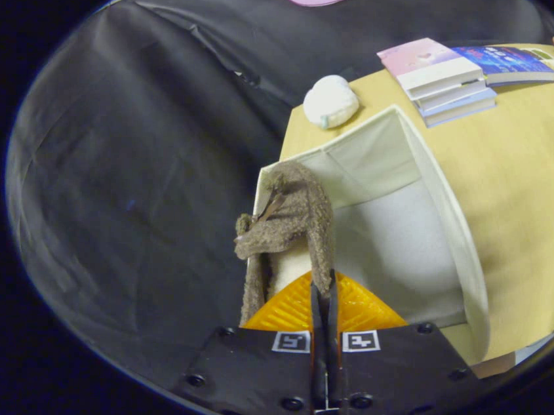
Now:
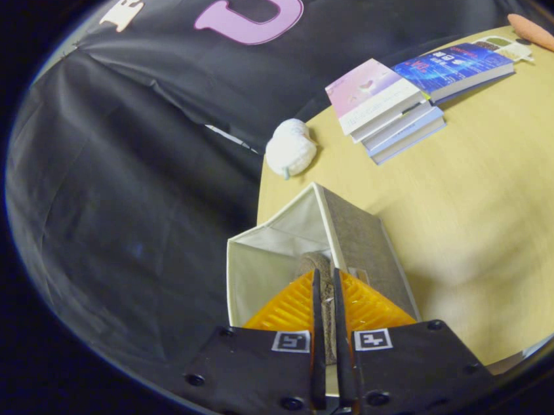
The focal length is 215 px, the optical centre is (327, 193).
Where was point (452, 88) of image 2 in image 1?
[505, 77]
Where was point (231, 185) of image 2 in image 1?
[250, 134]
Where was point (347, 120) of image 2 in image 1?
[406, 78]
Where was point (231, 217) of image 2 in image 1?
[244, 165]
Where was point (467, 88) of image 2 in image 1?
[516, 81]
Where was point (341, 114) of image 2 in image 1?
[399, 73]
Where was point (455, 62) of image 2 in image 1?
[506, 58]
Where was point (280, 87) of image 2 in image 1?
[325, 48]
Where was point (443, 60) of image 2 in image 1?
[496, 54]
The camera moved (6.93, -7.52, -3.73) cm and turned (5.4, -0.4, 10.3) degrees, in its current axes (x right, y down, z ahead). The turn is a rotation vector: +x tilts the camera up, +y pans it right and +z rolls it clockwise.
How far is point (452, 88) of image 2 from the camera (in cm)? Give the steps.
In image 1: (505, 77)
Lens distortion: too large to triangulate
Depth by eye ≈ 31.2 cm
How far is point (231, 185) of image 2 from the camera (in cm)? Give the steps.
In image 1: (250, 134)
Lens distortion: too large to triangulate
Depth by eye ≈ 72.6 cm
